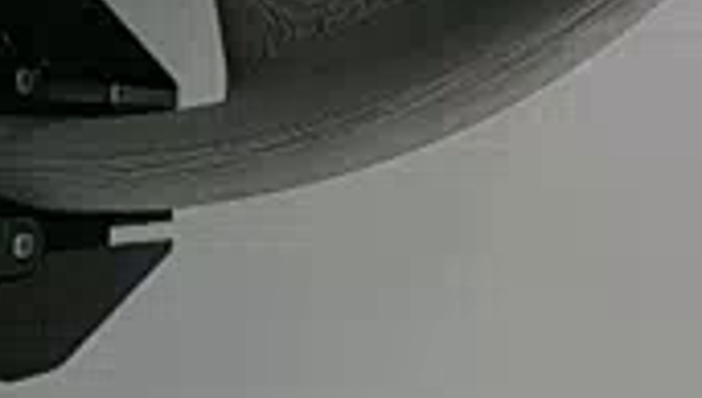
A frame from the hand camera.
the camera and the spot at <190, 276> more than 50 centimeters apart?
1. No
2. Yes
1. No
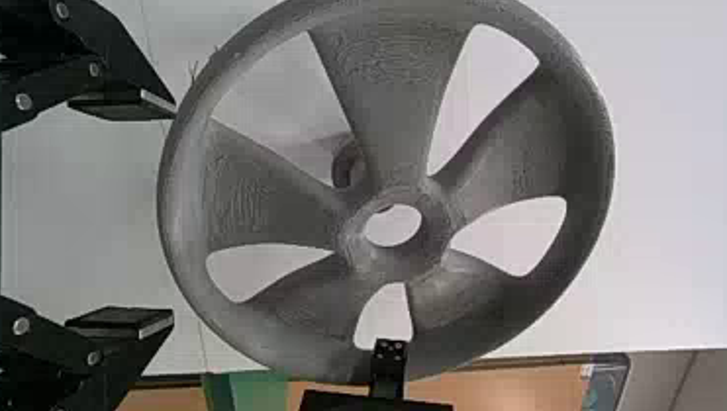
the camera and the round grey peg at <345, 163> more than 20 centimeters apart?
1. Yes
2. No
1. Yes
